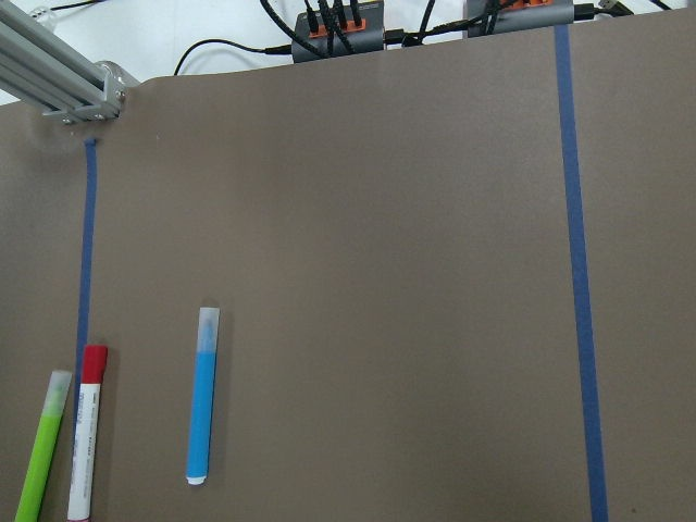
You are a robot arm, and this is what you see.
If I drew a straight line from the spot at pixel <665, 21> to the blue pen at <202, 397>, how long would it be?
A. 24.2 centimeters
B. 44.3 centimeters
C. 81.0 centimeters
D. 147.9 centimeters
B.
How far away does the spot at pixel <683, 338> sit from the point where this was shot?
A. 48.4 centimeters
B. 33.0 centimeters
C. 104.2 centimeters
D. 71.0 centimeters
B.
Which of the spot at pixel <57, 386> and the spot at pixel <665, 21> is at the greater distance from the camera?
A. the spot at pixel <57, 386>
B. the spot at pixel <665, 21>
A.
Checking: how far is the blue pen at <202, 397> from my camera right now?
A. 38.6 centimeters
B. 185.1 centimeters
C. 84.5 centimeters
A.
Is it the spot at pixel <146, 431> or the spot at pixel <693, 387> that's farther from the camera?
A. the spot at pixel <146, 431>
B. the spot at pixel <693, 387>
A.
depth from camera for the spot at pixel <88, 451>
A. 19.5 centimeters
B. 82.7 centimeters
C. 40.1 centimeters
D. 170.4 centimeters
C.
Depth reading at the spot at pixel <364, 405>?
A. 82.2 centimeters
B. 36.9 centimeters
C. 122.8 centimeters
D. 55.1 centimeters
B.
